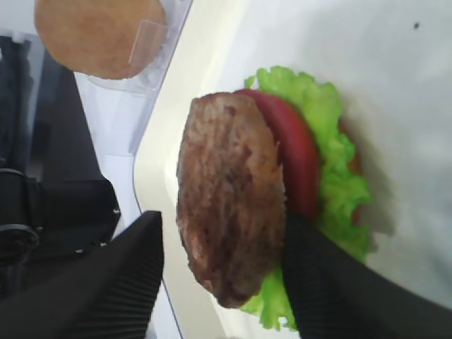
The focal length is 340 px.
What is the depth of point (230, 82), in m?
0.218
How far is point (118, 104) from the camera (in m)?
0.402
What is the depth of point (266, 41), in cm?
19.1
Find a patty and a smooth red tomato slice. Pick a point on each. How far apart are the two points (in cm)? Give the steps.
Patty: pixel (229, 234), depth ≈ 12.7 cm
Smooth red tomato slice: pixel (296, 159), depth ≈ 13.1 cm
Gap across the image ≈ 3.8 cm
Depth gap = 13.1 - 12.7 = 0.4 cm
Distance = √(gap across the image² + depth gap²) = √(3.8² + 0.4²) = 3.8 cm
